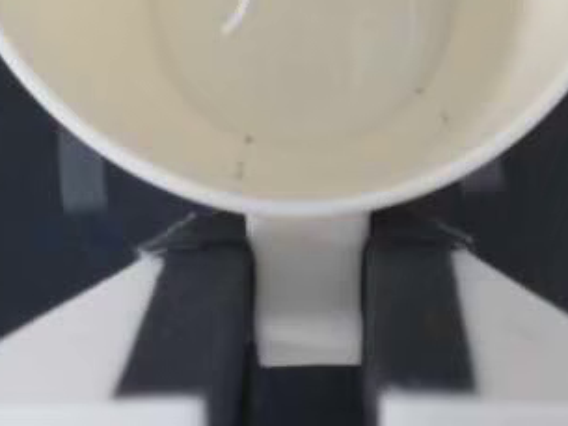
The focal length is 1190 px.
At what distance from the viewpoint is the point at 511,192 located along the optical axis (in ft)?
0.88

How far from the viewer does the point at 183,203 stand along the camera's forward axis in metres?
0.27

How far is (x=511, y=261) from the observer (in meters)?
0.27

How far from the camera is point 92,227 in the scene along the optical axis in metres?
0.27

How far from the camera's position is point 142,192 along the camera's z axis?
27.2cm
